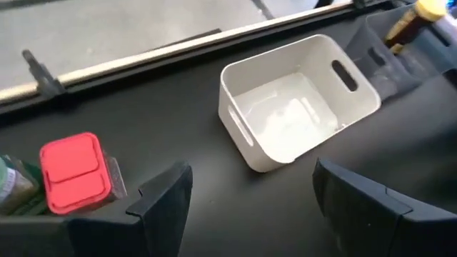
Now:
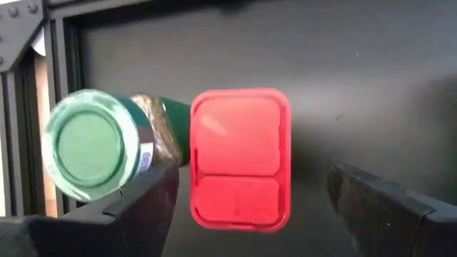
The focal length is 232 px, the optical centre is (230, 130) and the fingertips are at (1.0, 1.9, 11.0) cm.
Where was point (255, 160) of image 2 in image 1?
[83, 165]
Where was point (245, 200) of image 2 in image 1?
[81, 187]
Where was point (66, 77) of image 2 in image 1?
out of view
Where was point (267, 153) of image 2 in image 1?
[89, 160]
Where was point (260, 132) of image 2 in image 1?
[82, 151]
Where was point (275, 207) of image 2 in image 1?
[100, 184]
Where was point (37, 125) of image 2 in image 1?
out of view
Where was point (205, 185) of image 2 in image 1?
[56, 189]
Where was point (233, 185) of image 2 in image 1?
[73, 182]
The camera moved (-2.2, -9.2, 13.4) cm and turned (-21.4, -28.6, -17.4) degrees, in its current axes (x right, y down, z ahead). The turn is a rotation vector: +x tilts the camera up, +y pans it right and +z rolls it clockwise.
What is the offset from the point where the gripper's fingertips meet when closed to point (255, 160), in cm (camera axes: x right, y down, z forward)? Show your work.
In image 1: (83, 165)
Lens distortion: small
Corrected for the turn = (83, 165) rotated by (21.4, 28.6, 17.4) degrees = (221, 54)
Shift in y = 54 - 160 = -106 px
Pixels from centre = 54 - 130 = -76 px
Depth = (focal length · move down - pixels from centre · move ahead) / shift = (232 · (-9.2) - (-76) · 13.4) / (-106) = (-2134.4 - (-1018.4)) / (-106) = -1116 / (-106) = 10.5 cm
Right of the camera = (x - centre x) · depth / focal length = (255 - 230) · 10.5 / 232 = 1.1 cm
Down from the camera = (y - centre y) · depth / focal length = (160 - 130) · 10.5 / 232 = 1.4 cm
Offset = (right, down, depth) - fingertips = (1.1, 1.4, 10.5) - (1.0, 1.9, 11.0) = (0.1, -0.5, -0.5) cm
If I closed now, would that point be between the fingertips? yes
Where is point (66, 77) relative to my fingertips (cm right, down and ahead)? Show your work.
In image 1: out of view, so can't triangulate
Estimated depth ≈ 20.0 cm
Right of the camera ≈ -14.4 cm
Down from the camera ≈ -4.7 cm
Offset = (right, down, depth) - fingertips = (-14.4, -4.7, 20.0) - (1.0, 1.9, 11.0) = (-15.4, -6.6, 9.0) cm
If I closed now, would that point be between the fingertips? no
